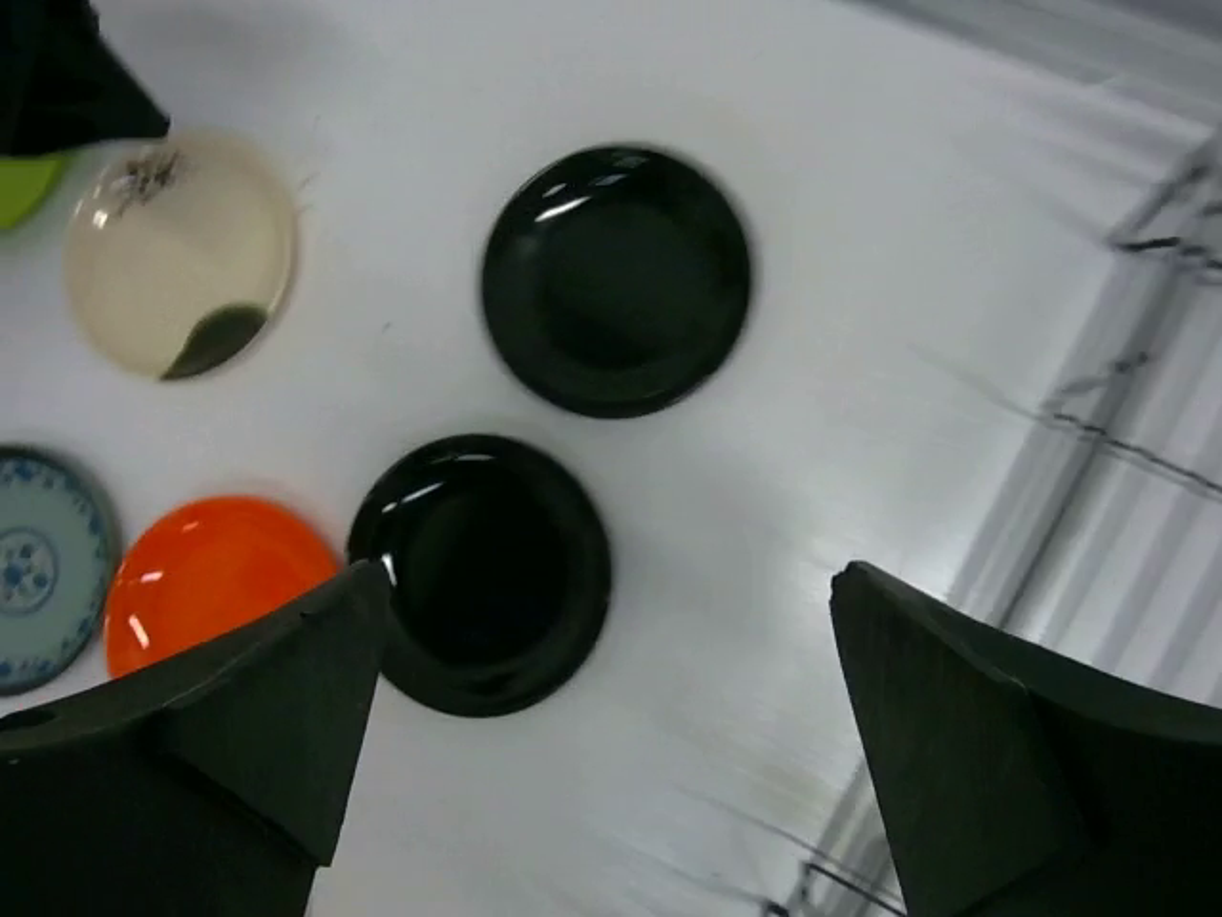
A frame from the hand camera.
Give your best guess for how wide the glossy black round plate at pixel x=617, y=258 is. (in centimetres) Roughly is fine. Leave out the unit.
14
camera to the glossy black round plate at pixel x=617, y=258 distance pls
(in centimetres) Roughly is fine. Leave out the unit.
40
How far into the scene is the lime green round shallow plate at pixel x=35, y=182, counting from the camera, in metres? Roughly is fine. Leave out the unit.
0.46
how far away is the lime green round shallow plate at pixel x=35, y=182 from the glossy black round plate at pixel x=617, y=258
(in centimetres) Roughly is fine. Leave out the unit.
37
